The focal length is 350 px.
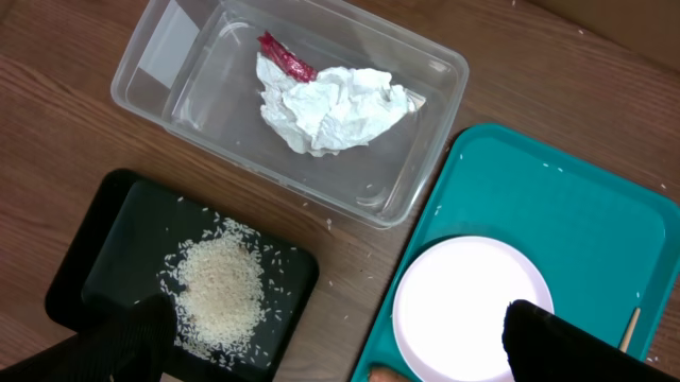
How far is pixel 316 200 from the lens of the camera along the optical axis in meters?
0.429

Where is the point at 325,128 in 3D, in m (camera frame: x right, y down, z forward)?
(-0.017, -0.070, 0.384)

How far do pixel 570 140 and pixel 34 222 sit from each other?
68.2 cm

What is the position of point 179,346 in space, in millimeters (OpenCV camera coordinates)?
(-196, 187, 413)

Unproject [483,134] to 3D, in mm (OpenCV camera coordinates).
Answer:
(178, -72, 429)

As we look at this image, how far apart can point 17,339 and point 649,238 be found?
783 mm

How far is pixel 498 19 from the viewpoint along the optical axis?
0.447 meters

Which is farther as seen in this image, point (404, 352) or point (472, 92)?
point (472, 92)

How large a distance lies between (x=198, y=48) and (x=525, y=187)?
43.9 cm

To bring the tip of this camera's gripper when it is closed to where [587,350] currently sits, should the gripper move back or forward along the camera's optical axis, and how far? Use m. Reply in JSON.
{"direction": "back", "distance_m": 0.029}

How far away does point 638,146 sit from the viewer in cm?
43.4

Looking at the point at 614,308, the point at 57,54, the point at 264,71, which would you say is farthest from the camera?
the point at 57,54

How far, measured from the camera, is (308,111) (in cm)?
38.4

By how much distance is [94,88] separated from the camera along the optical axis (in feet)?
1.444

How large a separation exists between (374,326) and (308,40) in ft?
1.176

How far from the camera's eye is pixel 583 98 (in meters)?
0.439

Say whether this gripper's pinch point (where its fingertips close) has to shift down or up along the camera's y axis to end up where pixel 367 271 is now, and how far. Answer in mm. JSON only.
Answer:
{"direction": "down", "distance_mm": 63}

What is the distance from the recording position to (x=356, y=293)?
1.381 ft

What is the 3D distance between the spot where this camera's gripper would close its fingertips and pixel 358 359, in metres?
0.361

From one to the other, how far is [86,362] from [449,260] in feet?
1.309

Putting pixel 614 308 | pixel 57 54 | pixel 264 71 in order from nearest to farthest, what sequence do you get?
pixel 264 71 < pixel 614 308 < pixel 57 54

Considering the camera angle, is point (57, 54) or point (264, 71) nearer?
point (264, 71)

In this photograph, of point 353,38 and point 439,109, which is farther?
point 439,109

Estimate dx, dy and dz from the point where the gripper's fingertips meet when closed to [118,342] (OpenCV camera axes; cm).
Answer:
(-4.6, -0.2, -2.3)

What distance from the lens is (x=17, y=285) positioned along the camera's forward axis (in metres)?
0.422

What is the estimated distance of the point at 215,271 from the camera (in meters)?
0.418

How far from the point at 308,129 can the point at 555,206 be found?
0.316 metres
